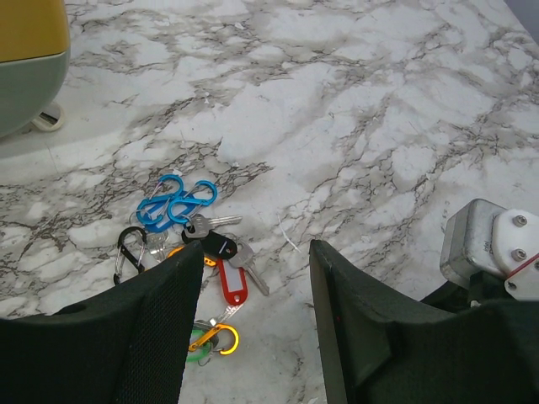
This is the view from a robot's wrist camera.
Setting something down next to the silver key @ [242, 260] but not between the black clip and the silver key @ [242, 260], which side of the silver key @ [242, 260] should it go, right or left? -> right
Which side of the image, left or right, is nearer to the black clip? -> left
